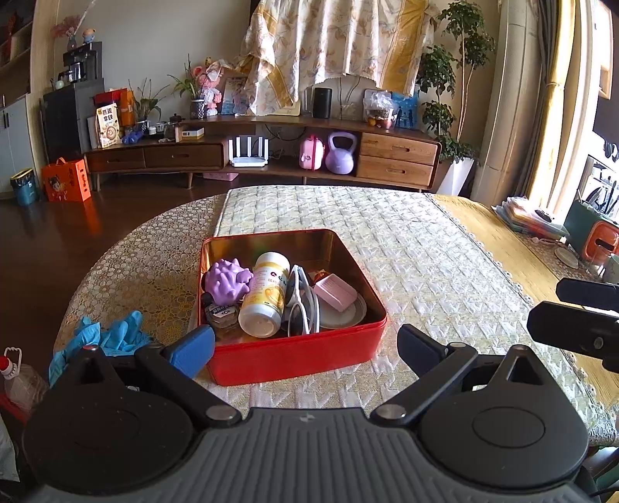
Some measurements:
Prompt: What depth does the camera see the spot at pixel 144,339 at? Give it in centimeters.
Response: 27.5 cm

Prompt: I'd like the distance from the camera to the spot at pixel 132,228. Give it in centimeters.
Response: 140.4 cm

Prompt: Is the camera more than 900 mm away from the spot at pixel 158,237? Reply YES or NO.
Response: NO

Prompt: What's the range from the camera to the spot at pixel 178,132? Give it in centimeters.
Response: 159.0 cm

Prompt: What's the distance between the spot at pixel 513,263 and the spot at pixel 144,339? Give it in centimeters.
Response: 64.6 cm

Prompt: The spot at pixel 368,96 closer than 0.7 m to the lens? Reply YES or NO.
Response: NO

